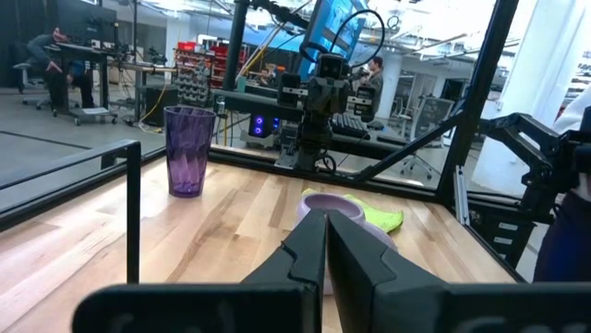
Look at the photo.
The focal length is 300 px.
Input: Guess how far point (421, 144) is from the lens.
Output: 76.4 cm
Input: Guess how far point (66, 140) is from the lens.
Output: 317.4 cm
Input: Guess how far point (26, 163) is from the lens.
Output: 246.7 cm
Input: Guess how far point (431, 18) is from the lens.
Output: 423.2 cm
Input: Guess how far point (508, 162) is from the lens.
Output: 356.2 cm
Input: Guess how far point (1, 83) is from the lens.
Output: 417.3 cm
